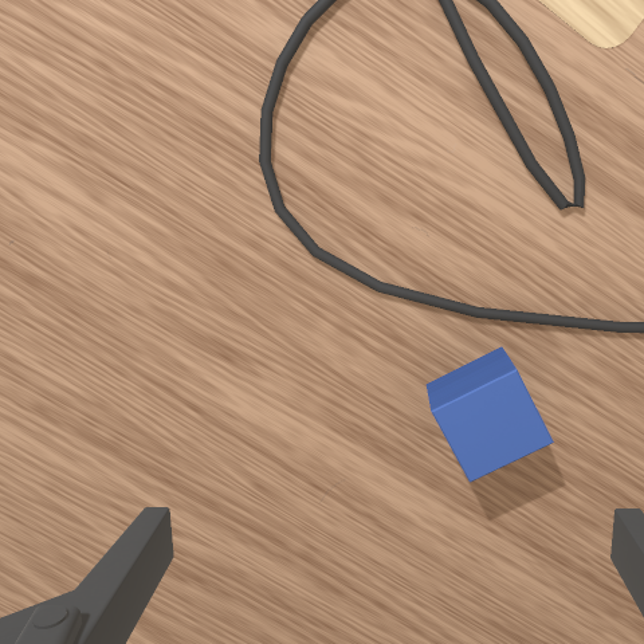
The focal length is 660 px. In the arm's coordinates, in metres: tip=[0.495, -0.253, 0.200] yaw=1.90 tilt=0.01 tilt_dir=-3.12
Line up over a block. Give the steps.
Block: pixel (487, 415)
Where the gripper would land: (389, 363)
Error right in the picture ~ 0.033 m
Error up in the picture ~ -0.010 m
Picture right, in the arm's axes = (cos(yaw), sin(yaw)) = (cos(1.90), sin(1.90)) = (-0.323, 0.946)
Picture up, in the arm's axes = (-sin(yaw), cos(yaw)) = (-0.946, -0.323)
Move = error right * picture right + error up * picture up = 0.033 * (-0.323, 0.946) + (-0.010) * (-0.946, -0.323) = (-0.001, 0.034) m
New position = tip + move = (0.495, -0.253) + (-0.001, 0.034) = (0.494, -0.219) m
Distance to move = sqrt((-0.001)**2 + 0.034**2) = 0.034 m
Lined up before moving (within 0.02 m)? 0.034 >= 0.02, so no
